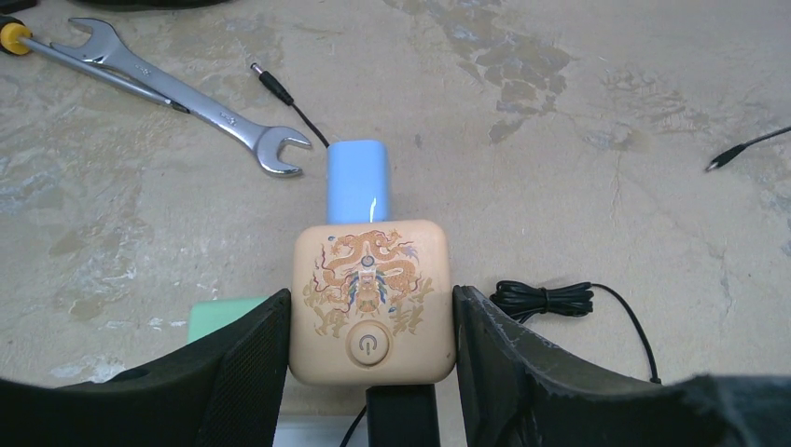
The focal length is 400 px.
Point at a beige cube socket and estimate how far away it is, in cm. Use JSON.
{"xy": [371, 304], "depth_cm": 13.3}
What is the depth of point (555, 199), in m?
0.274
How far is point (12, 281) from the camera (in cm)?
19.9
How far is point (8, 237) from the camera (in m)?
0.206
